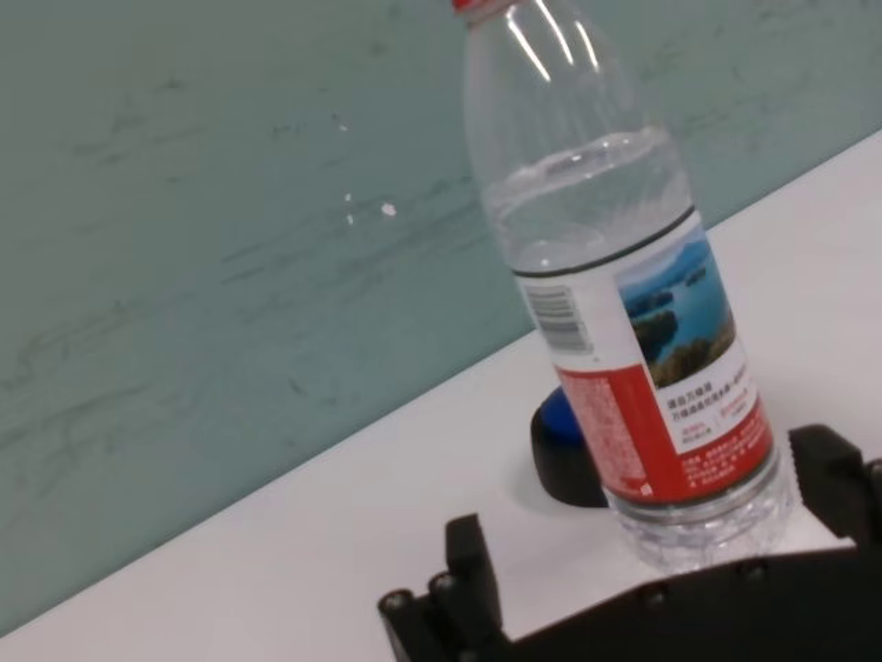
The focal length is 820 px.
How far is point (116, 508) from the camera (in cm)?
50.1
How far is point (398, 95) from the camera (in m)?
0.53
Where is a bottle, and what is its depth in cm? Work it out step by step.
Pixel: (596, 221)
Opposite edges: (528, 304), (708, 242)
Size in the image = √((708 − 528)² + (304 − 242)²) = 190 px
Physical size ≈ 6.0 cm
Depth = focal length × physical size / size in the image = 820 × 6.0 / 190 = 25.9 cm
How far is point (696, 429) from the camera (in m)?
0.27
